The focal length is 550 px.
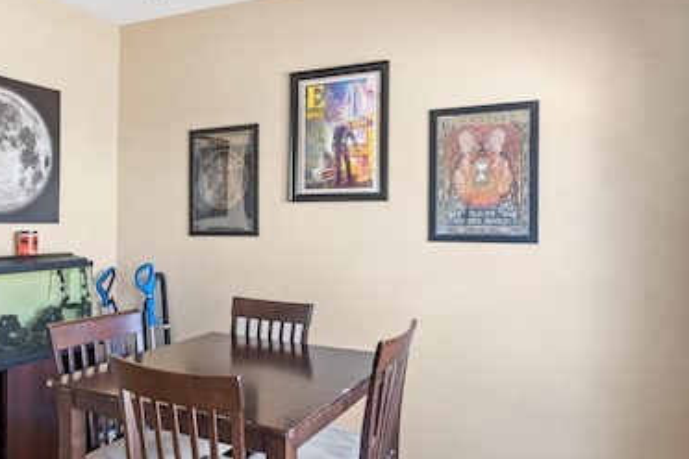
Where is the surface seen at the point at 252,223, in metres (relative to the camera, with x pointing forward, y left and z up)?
(3.25, 0.56, 0.04)

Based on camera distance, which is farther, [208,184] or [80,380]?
[208,184]

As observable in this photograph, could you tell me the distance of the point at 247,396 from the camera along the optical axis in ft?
5.53

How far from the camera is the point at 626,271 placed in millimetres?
2496

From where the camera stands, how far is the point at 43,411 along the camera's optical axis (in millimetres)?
2782

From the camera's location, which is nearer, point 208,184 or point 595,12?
point 595,12

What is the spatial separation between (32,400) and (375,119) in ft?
7.60

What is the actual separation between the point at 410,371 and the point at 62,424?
1.70 metres

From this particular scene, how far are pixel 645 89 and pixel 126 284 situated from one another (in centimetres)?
318

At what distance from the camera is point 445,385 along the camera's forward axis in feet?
9.20

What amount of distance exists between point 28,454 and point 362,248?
202cm

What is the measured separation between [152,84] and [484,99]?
217 centimetres

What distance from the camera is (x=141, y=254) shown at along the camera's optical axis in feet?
11.8

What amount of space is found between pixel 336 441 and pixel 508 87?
179cm

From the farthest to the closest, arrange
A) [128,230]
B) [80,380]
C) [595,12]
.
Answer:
1. [128,230]
2. [595,12]
3. [80,380]

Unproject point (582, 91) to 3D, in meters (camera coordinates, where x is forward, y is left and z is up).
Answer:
(2.56, -1.06, 0.63)

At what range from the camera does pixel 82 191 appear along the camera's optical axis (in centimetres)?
344

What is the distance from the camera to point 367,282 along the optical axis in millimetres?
2974

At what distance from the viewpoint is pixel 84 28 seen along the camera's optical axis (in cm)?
344

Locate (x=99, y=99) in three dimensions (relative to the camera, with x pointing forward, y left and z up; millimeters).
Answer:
(3554, 1660, 879)

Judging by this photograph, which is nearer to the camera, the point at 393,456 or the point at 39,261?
the point at 393,456

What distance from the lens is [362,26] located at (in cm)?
298

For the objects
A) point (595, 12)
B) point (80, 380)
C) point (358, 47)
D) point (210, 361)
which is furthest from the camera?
point (358, 47)
